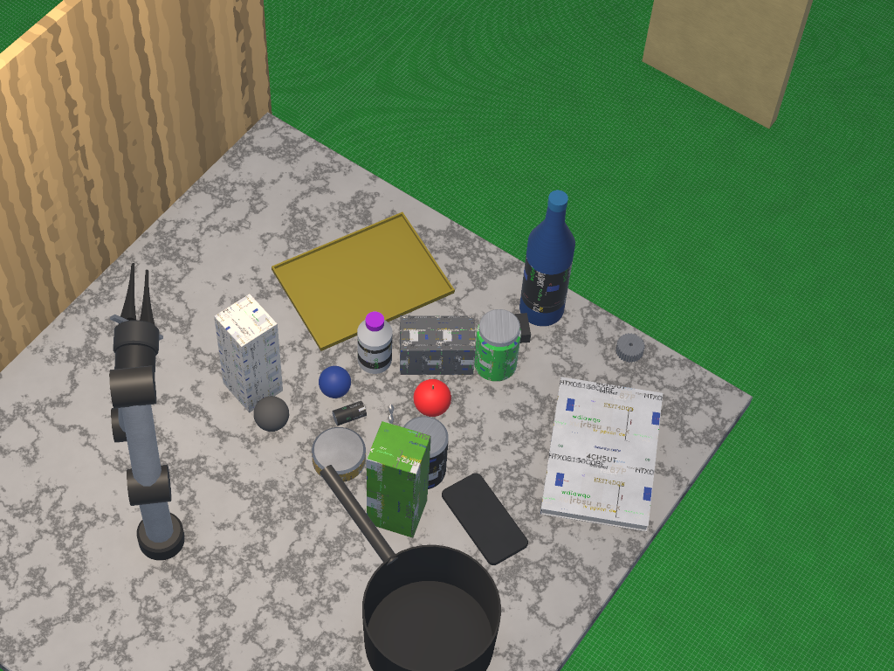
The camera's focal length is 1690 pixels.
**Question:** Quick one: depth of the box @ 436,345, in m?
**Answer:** 2.71m.

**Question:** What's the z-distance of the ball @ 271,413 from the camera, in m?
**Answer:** 2.66m.

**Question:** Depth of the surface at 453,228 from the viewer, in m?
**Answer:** 2.94m.

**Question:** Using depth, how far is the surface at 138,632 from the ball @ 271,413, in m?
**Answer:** 0.40m.

